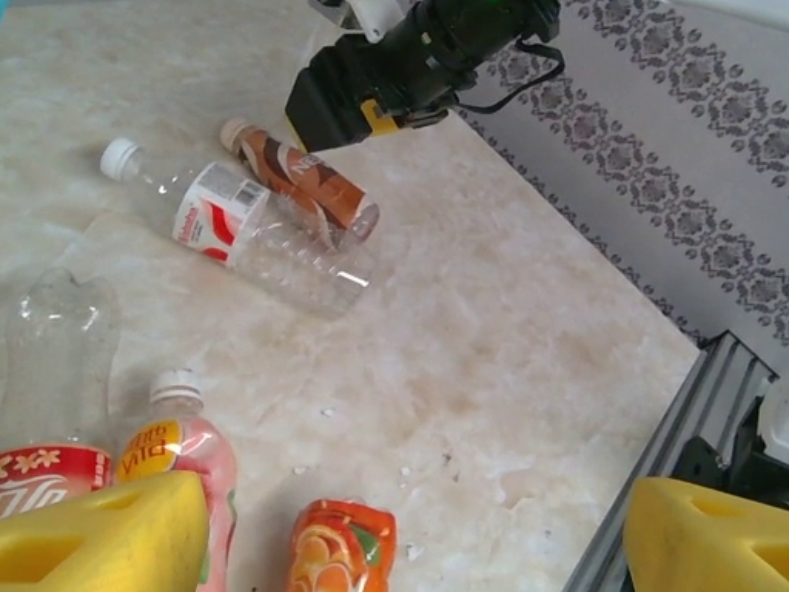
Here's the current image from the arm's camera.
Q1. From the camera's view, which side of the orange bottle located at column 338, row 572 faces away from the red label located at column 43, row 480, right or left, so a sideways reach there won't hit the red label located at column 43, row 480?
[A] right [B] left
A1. A

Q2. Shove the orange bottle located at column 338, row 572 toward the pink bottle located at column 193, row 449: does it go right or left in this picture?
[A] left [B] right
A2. A

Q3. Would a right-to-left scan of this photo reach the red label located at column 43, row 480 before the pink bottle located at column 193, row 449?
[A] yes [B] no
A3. B

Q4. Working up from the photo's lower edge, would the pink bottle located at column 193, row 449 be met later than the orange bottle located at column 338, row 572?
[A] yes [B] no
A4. A

